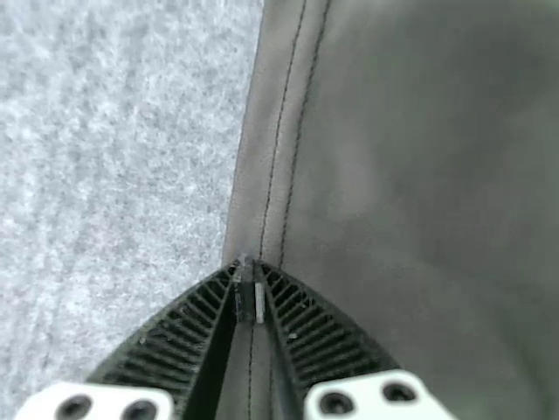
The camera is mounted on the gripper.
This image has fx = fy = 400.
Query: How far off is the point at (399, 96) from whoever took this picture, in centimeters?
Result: about 11.9 centimeters
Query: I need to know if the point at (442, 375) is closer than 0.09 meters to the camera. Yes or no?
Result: no
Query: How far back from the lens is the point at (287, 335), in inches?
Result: about 3.6 inches
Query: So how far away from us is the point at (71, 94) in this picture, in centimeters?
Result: about 12.3 centimeters
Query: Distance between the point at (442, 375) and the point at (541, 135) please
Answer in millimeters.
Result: about 82 millimeters
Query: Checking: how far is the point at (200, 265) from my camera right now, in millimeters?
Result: about 132 millimeters
